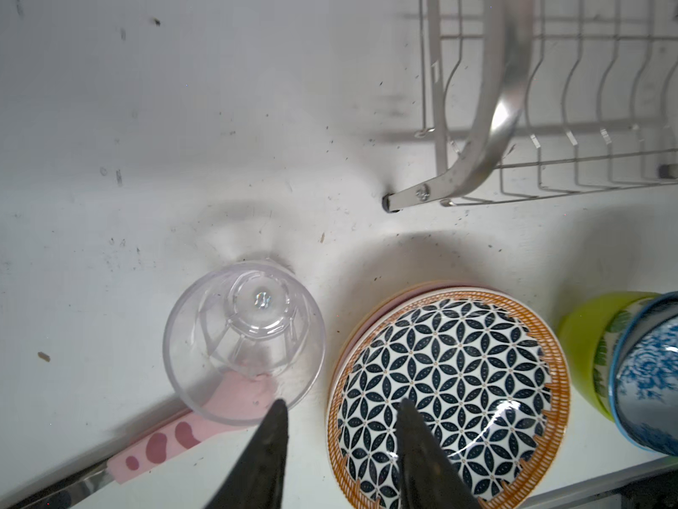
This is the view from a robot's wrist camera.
Input: distance from the spot at pixel column 290, row 400 to the lime bowl located at column 583, row 334?
A: 482 mm
B: 257 mm
C: 137 mm
Output: B: 257 mm
Input: Is the separation between the lime bowl located at column 583, row 334 and the camera under 200 mm?
A: No
B: Yes
Output: A: No
Input: How far apart are the spot at pixel column 319, row 51 and the spot at pixel column 129, row 186 in real space, point to point?
A: 178 mm
B: 322 mm
Output: A: 178 mm
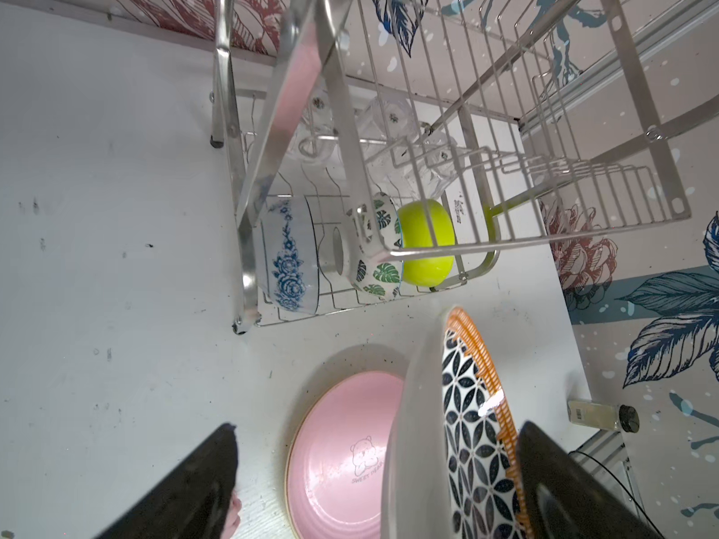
Input: distance from the green-leaf small bowl located at column 377, row 275 to the blue-floral small bowl located at column 286, row 252?
A: 47 mm
B: 101 mm
Output: B: 101 mm
Input: Is the separation between the green-leaf small bowl located at column 377, row 275 and the camera under 200 mm?
A: No
B: Yes
Output: A: No
Input: How far apart are the spot at pixel column 512, row 483 and the spot at pixel column 695, row 347 in real space, point to point?
A: 644 mm
B: 403 mm
Output: A: 644 mm
